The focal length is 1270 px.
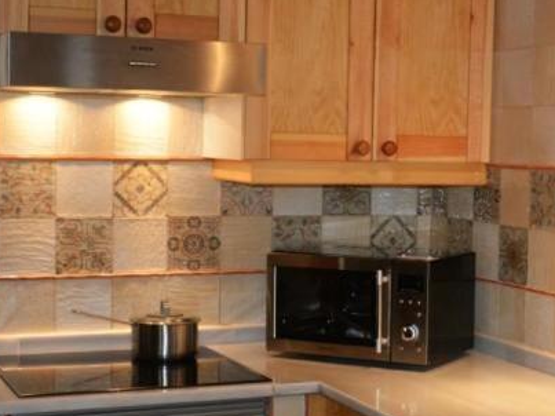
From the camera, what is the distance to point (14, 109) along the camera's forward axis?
135 inches

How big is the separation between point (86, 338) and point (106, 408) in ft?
1.94

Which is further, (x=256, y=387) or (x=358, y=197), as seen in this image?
(x=358, y=197)

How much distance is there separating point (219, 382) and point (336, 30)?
3.27ft

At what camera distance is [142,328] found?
3.36 m

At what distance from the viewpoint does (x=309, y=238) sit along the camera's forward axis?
3746 mm

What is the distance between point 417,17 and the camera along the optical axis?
3499 millimetres

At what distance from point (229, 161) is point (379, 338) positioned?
2.10 ft

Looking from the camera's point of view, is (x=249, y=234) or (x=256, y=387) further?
(x=249, y=234)

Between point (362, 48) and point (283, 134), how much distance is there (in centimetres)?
33

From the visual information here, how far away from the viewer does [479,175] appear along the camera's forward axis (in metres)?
3.55

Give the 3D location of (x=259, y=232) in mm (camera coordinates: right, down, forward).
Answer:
(-50, 70, 3700)

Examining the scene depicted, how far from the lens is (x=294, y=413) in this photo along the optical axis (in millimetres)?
3119

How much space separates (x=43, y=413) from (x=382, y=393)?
2.57 ft

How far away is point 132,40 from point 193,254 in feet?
2.43

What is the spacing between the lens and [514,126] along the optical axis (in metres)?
3.47

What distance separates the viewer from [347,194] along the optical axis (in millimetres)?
3779

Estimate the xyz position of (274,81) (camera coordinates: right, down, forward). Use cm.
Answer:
(-1, -33, 337)

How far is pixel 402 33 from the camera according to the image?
3.48 meters

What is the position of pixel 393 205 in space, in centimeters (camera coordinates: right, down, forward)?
(35, -1, 384)
